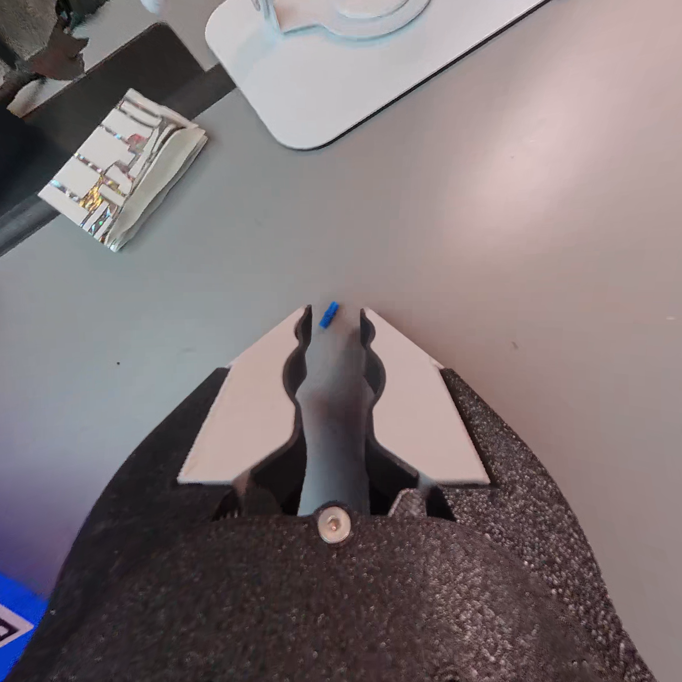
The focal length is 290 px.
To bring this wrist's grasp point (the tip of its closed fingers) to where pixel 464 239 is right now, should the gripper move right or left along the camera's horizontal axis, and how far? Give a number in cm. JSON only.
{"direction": "right", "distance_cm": 6.9}

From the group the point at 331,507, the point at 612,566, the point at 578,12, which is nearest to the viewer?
the point at 331,507

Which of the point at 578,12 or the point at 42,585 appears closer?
the point at 42,585

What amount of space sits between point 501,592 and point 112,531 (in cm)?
6.8

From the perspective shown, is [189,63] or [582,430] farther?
[189,63]

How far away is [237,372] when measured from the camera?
0.306ft

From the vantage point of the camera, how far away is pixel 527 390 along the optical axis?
5.53 inches

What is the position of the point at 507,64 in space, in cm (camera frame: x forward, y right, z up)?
(18.0, 10.5, 17.4)

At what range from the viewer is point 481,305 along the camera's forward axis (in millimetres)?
153

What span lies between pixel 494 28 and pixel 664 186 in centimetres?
14.3

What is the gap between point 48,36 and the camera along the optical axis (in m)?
1.438

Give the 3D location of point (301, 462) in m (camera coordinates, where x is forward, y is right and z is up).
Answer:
(0.075, -0.010, -0.032)

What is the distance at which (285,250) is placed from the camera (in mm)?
178

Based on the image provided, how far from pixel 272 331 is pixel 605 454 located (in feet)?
0.518

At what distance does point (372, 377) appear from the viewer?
111mm

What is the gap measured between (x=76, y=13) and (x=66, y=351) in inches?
11.99

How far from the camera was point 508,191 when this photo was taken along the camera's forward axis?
0.163 metres

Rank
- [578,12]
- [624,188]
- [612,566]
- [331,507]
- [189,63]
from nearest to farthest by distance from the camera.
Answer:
[331,507] < [612,566] < [624,188] < [578,12] < [189,63]

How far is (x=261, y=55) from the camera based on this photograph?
210 millimetres

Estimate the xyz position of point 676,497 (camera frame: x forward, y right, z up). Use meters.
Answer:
(0.122, 0.143, -0.067)

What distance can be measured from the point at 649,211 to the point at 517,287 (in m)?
0.078

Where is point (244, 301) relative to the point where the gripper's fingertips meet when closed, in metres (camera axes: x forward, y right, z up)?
(0.022, -0.059, 0.010)

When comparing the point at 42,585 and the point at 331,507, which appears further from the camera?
the point at 42,585

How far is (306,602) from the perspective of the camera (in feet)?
0.140

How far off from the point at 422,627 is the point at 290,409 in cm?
5.2

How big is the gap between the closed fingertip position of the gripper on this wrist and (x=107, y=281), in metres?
0.165

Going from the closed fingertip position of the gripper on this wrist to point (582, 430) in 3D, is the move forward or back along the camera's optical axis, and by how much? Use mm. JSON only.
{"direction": "back", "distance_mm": 20}
